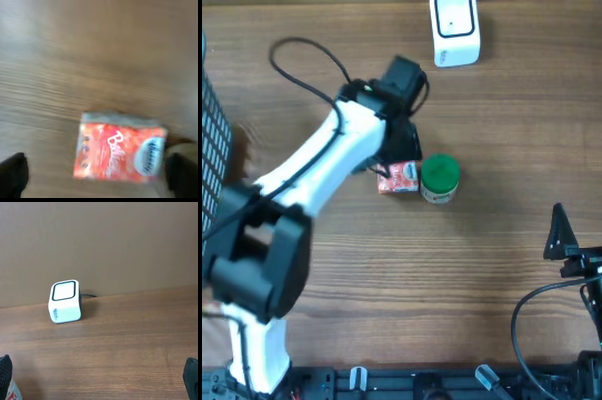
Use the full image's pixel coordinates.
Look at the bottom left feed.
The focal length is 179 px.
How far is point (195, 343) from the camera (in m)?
0.353
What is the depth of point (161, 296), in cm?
55.9
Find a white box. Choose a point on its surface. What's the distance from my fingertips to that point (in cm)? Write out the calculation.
Where the fingertips would meet: at (97, 365), depth ≈ 9.5 cm
White box: at (65, 301), depth ≈ 50.6 cm
Forward = object depth - fingertip depth = 50.6 - 9.5 = 41.1 cm
Right of the fingertips ≈ -9.1 cm
Down from the fingertips ≈ -3.2 cm
Distance = sqrt(forward^2 + right^2 + down^2) = sqrt(41.1^2 + (-9.1)^2 + (-3.2)^2) = 42.2 cm
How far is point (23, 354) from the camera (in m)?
0.423
